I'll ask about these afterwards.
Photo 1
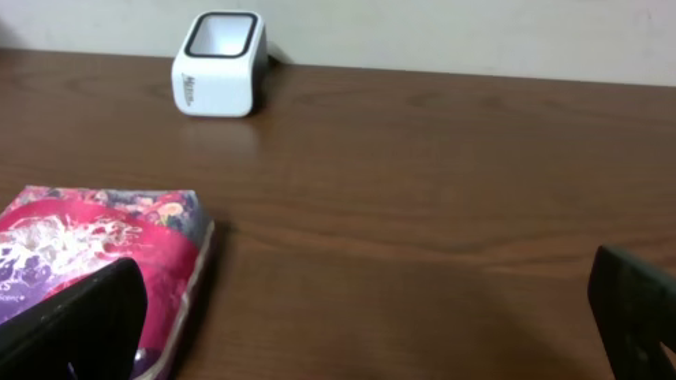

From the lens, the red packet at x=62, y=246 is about 0.240 m away.
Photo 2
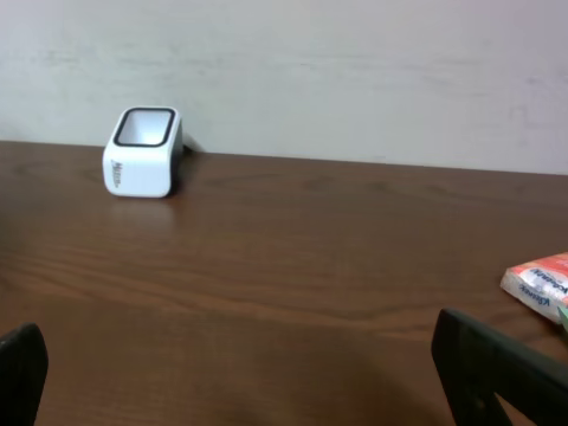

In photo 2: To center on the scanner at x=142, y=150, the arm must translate left.
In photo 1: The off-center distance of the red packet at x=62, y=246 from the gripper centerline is 0.162 m to the left.
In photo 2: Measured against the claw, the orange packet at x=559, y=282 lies right.
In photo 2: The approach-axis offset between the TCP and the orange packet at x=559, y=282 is 0.208 m.
